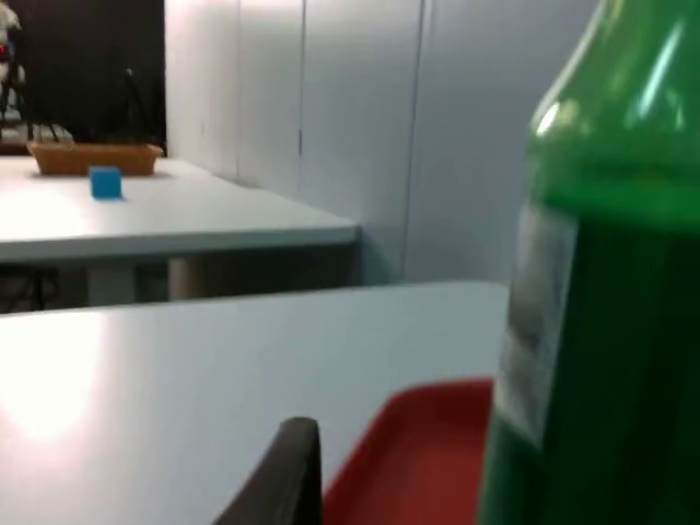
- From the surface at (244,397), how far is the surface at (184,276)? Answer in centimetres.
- Going straight from the surface at (244,397) to the surface at (184,276) covers 174.6 centimetres.
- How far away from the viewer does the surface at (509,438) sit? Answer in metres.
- The depth of the surface at (509,438) is 0.103 metres.
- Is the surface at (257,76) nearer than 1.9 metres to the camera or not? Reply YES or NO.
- YES
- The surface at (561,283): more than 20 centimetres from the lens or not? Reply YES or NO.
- NO
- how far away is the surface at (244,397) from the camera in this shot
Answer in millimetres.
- The depth of the surface at (244,397) is 392 millimetres.
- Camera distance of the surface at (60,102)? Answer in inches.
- The surface at (60,102) has a depth from the camera of 150.0 inches.
